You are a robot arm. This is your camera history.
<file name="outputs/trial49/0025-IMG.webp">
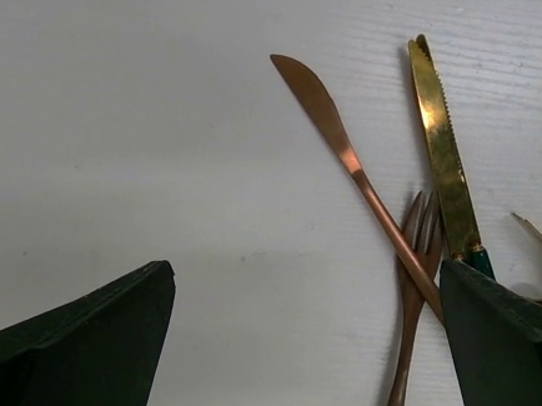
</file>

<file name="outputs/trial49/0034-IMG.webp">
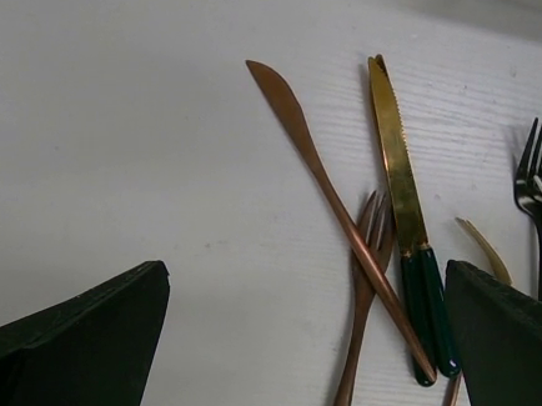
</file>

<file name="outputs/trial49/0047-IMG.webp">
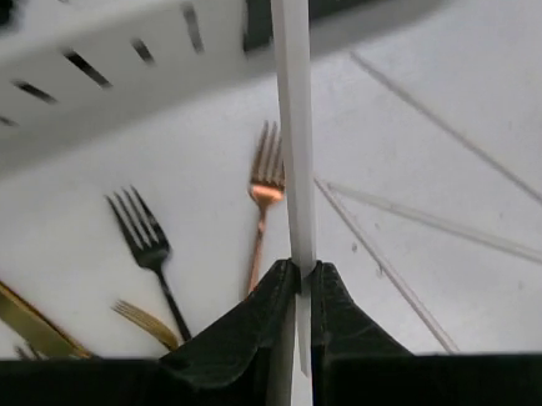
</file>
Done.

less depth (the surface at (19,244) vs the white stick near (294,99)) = The white stick near (294,99).
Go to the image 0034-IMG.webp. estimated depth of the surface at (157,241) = 28cm.
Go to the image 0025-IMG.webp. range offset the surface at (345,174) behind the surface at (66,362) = 16cm.
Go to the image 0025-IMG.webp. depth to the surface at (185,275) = 26cm.
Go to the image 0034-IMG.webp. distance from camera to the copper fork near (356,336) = 28cm.
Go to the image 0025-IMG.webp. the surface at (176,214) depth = 26cm.
